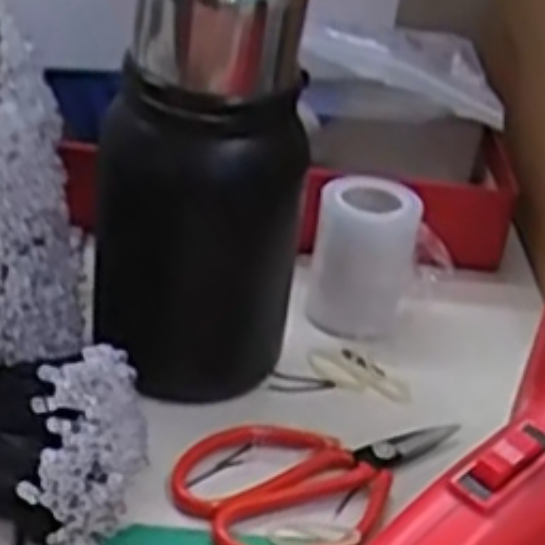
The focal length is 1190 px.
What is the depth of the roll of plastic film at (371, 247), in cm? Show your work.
Edge pixels: (377, 177), (349, 339)
Real size ≈ 8.0 cm
Size in the image = √((377 − 349)² + (339 − 177)²) = 164 px
Depth = focal length × real size / size in the image = 1190 × 8.0 / 164 = 58.0 cm
